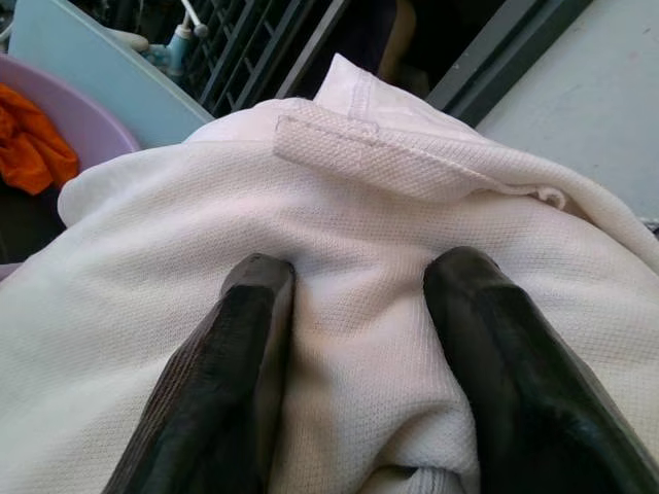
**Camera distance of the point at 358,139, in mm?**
Depth: 87 millimetres.

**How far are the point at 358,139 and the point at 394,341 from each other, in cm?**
My estimate is 4 centimetres.

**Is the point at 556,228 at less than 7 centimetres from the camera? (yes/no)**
no

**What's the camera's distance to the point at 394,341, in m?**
Around 0.08 metres.

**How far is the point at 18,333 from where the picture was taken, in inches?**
It's roughly 4 inches from the lens.

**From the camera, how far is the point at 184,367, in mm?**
The point at 184,367 sits about 61 millimetres away.

